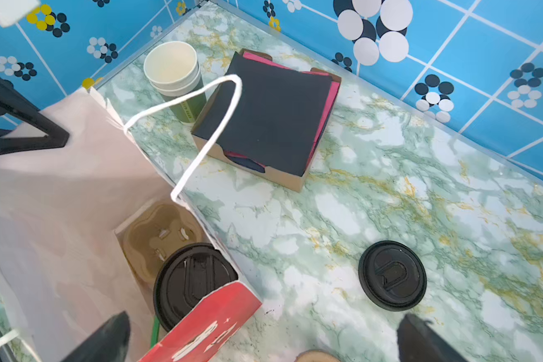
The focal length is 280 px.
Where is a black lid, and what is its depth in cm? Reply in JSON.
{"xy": [392, 275], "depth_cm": 38.7}
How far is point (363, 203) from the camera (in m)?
0.47
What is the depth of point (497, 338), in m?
0.38
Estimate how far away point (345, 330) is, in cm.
38.6
